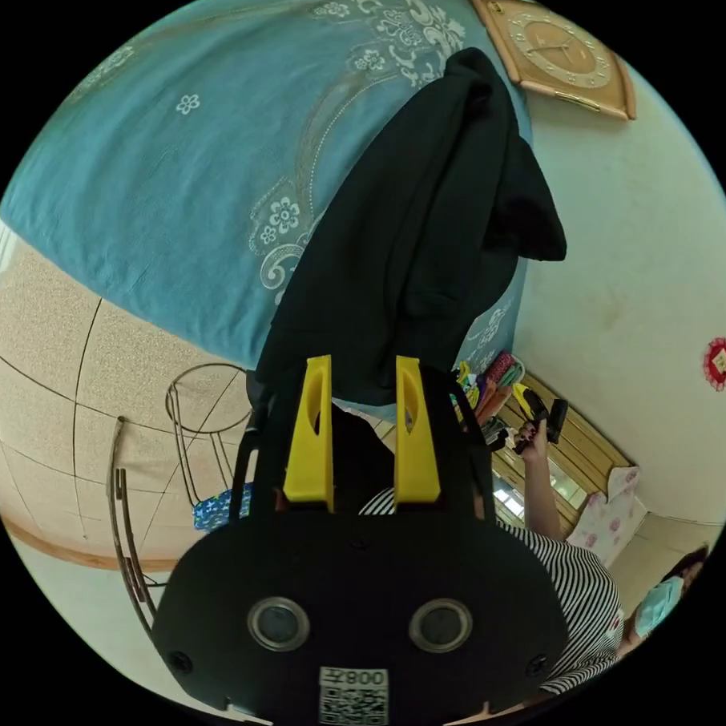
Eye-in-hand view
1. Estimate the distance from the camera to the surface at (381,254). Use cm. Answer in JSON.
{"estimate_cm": 23.8}
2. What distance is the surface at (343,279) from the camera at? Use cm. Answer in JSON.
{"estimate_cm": 23.0}
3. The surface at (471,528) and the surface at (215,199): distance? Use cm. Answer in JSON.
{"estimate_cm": 26.9}
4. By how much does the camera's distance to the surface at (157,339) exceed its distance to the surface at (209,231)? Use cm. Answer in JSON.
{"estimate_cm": 41.2}
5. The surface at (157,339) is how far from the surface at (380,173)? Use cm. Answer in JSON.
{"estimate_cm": 81.8}
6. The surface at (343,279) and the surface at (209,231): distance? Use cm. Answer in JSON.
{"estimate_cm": 14.4}
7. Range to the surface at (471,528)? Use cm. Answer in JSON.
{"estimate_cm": 4.7}
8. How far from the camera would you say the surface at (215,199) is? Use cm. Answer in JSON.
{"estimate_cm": 14.6}
